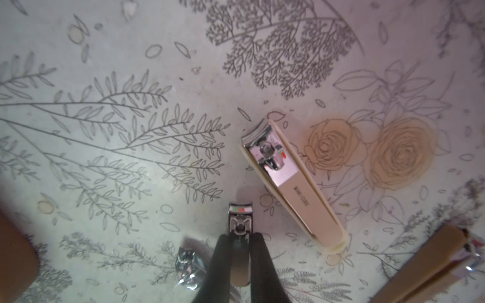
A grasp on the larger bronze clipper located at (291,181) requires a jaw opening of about 19 millimetres.
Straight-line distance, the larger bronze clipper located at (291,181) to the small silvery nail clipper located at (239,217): 36 millimetres.
